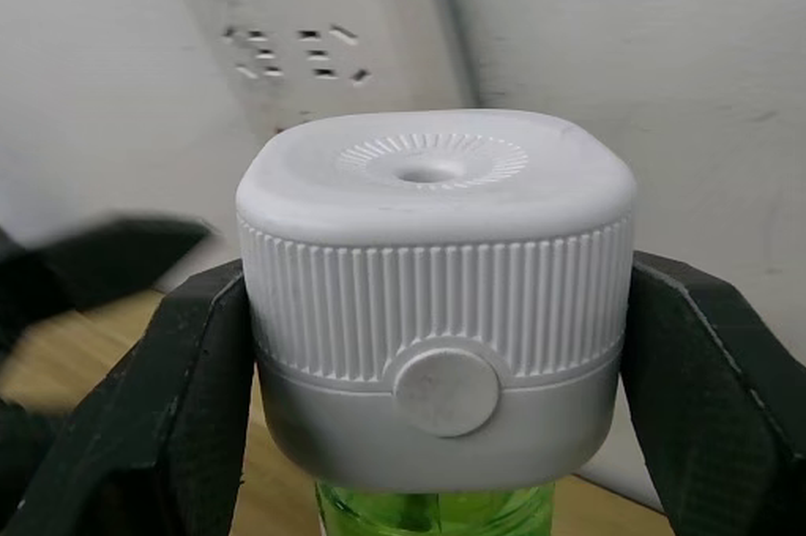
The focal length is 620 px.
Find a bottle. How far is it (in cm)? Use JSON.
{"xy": [436, 257], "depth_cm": 7.2}
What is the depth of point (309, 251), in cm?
7.3
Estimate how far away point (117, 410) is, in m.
0.063
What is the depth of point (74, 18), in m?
0.328
